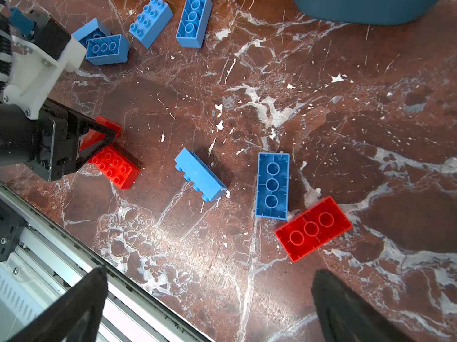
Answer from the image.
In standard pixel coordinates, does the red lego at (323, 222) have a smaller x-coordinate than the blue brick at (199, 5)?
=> no
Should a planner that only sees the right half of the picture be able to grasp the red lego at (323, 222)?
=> yes
